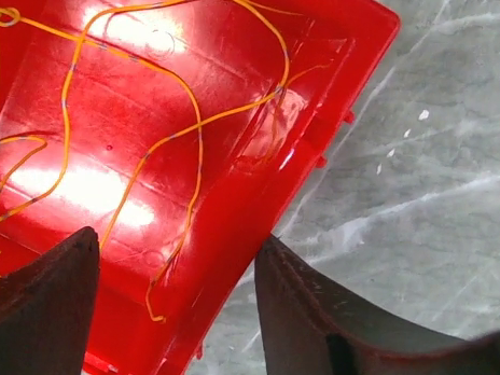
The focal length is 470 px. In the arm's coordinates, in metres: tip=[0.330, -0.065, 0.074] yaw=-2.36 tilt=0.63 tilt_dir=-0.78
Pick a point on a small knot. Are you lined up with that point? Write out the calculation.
Small knot: pixel (4, 11)
Spot straight below the gripper: (183, 190)
Gap right in the image ≈ -0.062 m
Gap up in the image ≈ 0.072 m
Image right, in the arm's axes = (cos(yaw), sin(yaw)) = (cos(-2.36), sin(-2.36)) = (-0.710, -0.704)
Image up, in the arm's axes = (-sin(yaw), cos(yaw)) = (0.704, -0.710)
Move = gap right × image right + gap up × image up = -0.062 × (-0.710, -0.704) + 0.072 × (0.704, -0.710) = (0.095, -0.007) m
New position = tip + move = (0.330, -0.065) + (0.095, -0.007) = (0.425, -0.072) m
Length of the move = √(0.095² + (-0.007)²) = 0.095 m
Lined up (within 0.02 m)? 0.095 ≥ 0.02, so no
